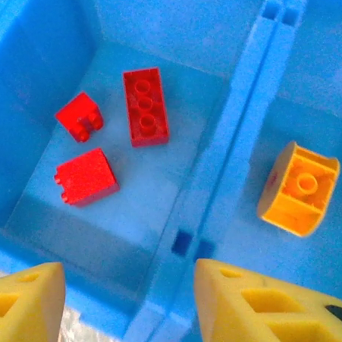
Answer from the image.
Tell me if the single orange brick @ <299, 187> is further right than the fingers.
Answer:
yep
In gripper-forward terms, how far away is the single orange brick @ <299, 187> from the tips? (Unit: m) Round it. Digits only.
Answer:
0.10
